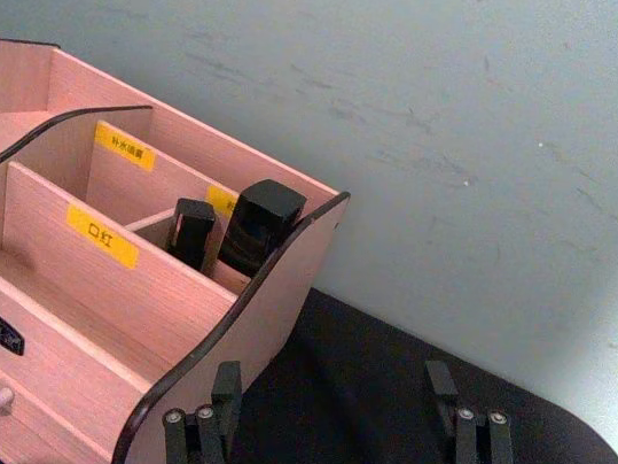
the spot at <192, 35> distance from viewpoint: 15.8 in
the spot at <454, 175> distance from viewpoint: 14.9 in
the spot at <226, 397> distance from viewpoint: 5.7 in
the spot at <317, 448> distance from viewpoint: 11.2 in
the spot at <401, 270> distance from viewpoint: 16.5 in
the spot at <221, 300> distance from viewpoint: 8.6 in
